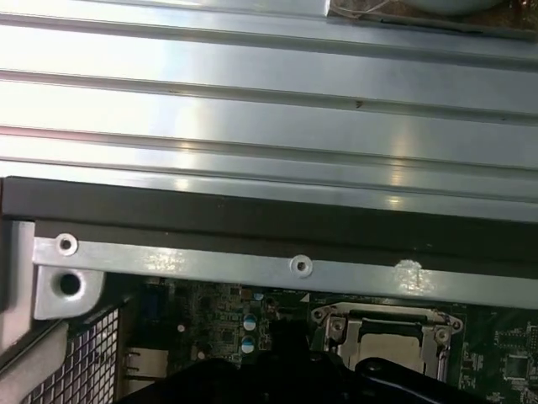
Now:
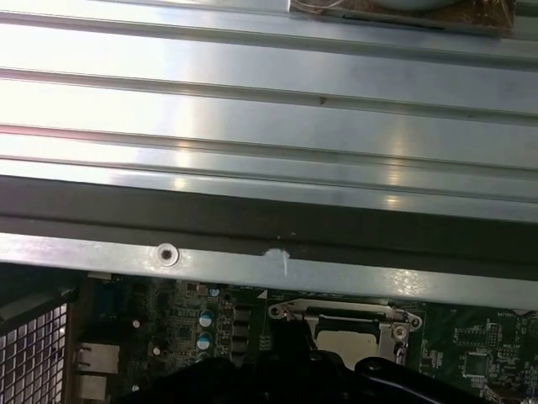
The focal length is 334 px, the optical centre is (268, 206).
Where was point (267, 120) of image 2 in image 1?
[306, 124]
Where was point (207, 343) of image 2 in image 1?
[251, 347]
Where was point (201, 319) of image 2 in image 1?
[245, 323]
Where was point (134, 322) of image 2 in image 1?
[179, 327]
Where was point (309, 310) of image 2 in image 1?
[352, 313]
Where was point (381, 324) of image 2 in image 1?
[423, 327]
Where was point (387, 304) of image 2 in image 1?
[428, 307]
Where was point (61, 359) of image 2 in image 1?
[113, 364]
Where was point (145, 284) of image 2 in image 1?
[186, 287]
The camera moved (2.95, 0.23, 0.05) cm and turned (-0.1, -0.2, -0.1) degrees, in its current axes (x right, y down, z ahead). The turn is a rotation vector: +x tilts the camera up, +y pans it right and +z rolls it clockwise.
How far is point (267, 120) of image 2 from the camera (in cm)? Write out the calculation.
In image 1: (306, 124)
Lens distortion: small
With the camera's turn undone = (306, 124) rotated by (0.1, 0.2, 0.1) degrees = (307, 123)
Parallax in x = 307 - 267 = 40 px
Pixels from centre = 307 - 268 = 39 px
Depth = (focal length * move right - pixels from centre * move ahead) / parallax = (334 * 2.95 - 39 * 0.05) / 40 = (985.3 - 1.95) / 40 = 983.35 / 40 = 24.6 cm
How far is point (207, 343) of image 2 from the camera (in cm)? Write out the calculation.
In image 1: (251, 347)
Lens distortion: small
With the camera's turn undone = (251, 347) rotated by (0.1, 0.2, 0.1) degrees = (252, 346)
Parallax in x = 252 - 207 = 45 px
Pixels from centre = 252 - 268 = -16 px
Depth = (focal length * move right - pixels from centre * move ahead) / parallax = (334 * 2.95 - (-16) * 0.05) / 45 = (985.3 - (-0.8)) / 45 = 986.1 / 45 = 21.9 cm
